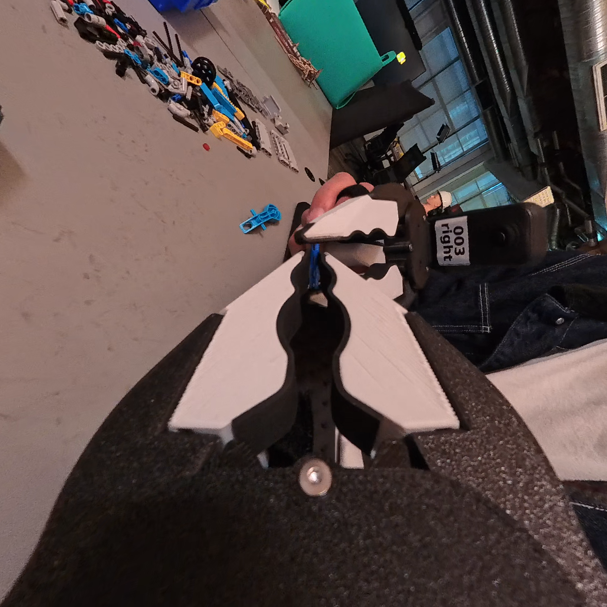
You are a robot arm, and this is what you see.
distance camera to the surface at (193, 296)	25.0 centimeters.
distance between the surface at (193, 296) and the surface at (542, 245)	26.1 centimeters.
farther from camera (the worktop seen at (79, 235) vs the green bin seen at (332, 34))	The green bin.
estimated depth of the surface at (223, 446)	6.4 centimeters.
